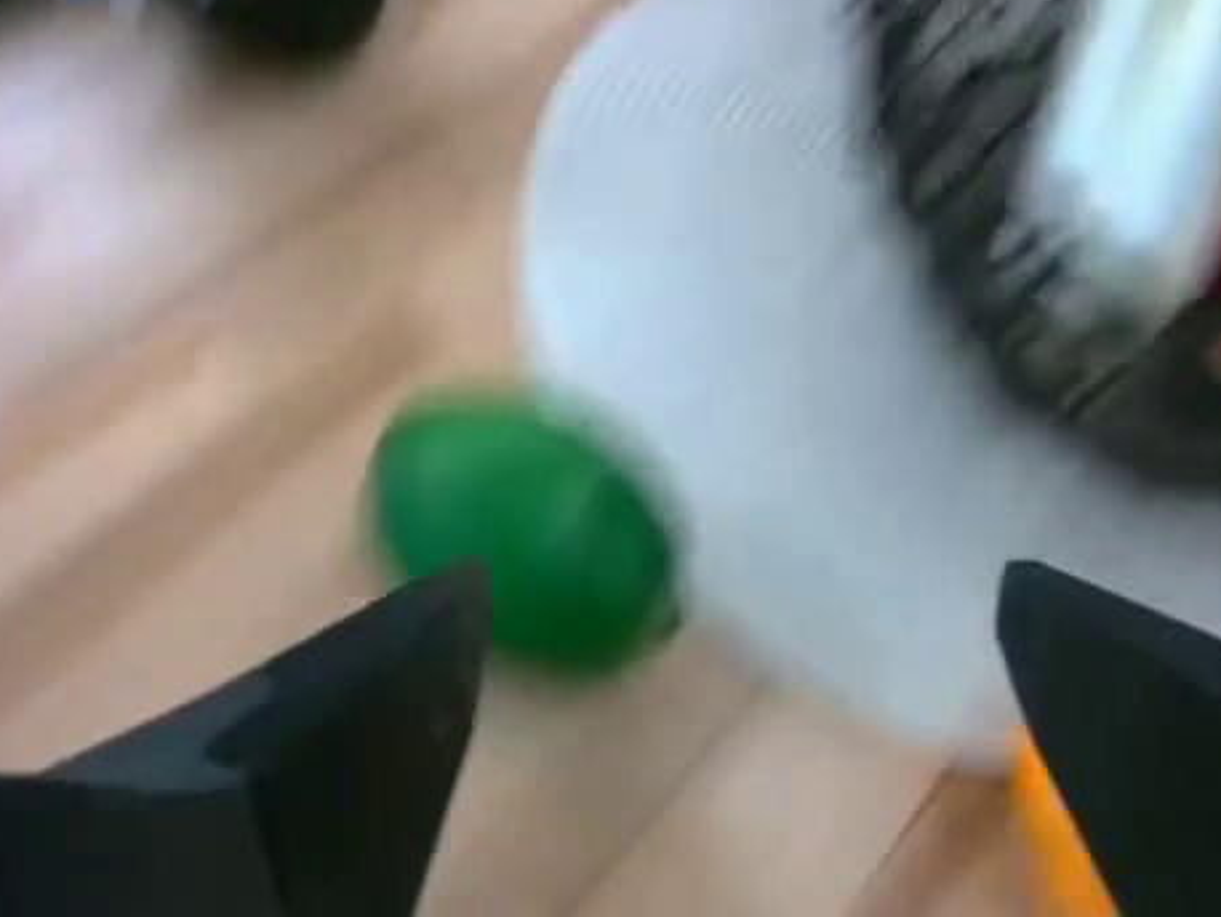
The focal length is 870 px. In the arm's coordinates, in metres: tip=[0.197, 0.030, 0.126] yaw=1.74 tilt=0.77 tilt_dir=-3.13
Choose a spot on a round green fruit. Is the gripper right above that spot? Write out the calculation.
Round green fruit: pixel (499, 491)
Going straight down, the gripper lands at: (638, 711)
Gap right in the picture ≈ -0.037 m
Gap up in the picture ≈ 0.040 m
Picture right, in the arm's axes = (cos(yaw), sin(yaw)) = (cos(1.74), sin(1.74)) = (-0.168, 0.986)
Picture up, in the arm's axes = (-sin(yaw), cos(yaw)) = (-0.986, -0.168)
Move = gap right * picture right + gap up * picture up = -0.037 * (-0.168, 0.986) + 0.040 * (-0.986, -0.168) = (-0.033, -0.043) m
New position = tip + move = (0.197, 0.030) + (-0.033, -0.043) = (0.164, -0.013) m
Distance to move = sqrt((-0.033)^2 + (-0.043)^2) = 0.054 m
Lined up (within 0.02 m)? 0.054 >= 0.02, so no
